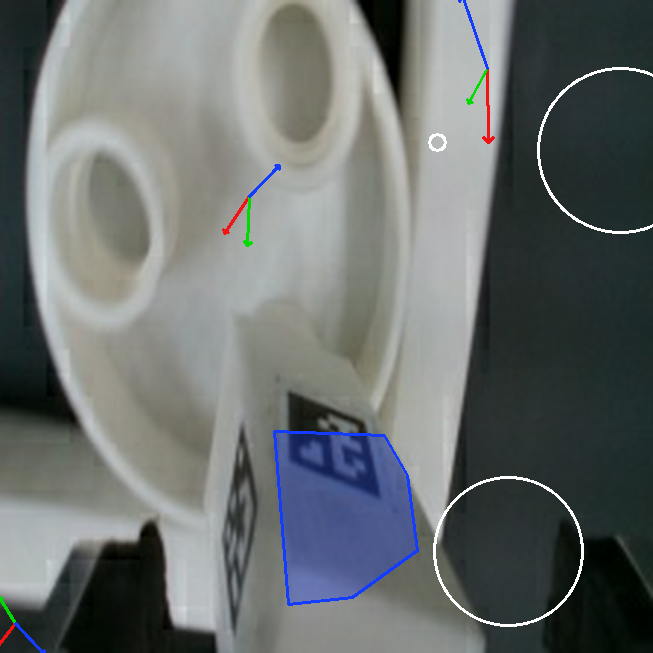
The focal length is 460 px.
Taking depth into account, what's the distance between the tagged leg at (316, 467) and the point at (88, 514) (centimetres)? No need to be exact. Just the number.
9

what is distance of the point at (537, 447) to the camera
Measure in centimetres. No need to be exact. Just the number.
18

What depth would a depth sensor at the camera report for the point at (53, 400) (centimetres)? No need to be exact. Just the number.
16

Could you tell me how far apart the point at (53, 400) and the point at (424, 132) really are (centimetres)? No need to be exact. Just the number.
13

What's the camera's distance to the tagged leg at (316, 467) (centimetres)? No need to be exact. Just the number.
10

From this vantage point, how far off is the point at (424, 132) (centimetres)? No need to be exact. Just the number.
12

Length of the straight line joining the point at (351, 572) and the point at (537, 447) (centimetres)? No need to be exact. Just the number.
12

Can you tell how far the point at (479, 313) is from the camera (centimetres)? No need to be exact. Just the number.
17

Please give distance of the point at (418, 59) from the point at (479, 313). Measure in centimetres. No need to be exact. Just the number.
7

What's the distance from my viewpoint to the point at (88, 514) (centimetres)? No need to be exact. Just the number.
15

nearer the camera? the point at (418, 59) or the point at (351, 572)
point at (351, 572)

